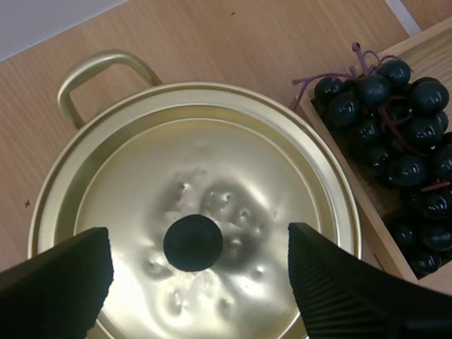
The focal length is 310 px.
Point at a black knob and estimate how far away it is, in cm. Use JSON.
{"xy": [192, 243], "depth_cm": 13.6}
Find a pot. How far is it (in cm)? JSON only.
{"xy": [94, 69], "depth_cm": 15.9}
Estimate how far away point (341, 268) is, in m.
0.078
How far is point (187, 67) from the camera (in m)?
0.256
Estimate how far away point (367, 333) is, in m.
0.061
